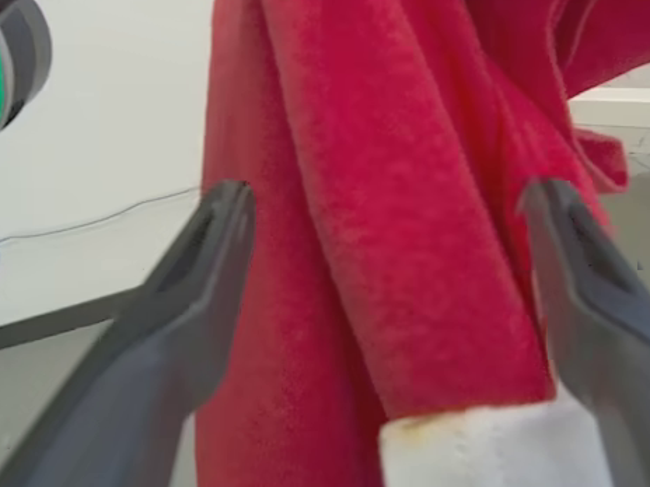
**What's the distance to the spot at pixel <111, 270> from the camera position (millimeters)?**
1132

**Distance of the spot at pixel <178, 378> from the lens (millimeters)?**
81

**Tell me how far into the scene the spot at pixel <212, 301> sits, measured from the camera. (in millimeters)**
87

**Quick one: depth of the spot at pixel <171, 112> (millimeters)?**
1018

